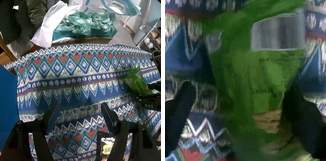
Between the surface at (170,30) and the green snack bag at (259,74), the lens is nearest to the green snack bag at (259,74).
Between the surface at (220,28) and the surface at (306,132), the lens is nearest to the surface at (306,132).
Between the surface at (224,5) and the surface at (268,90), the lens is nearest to the surface at (268,90).
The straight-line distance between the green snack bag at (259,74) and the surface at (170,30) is 3.5 inches.
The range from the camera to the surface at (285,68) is 3.8 inches.
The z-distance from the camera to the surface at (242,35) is 4.0 inches.
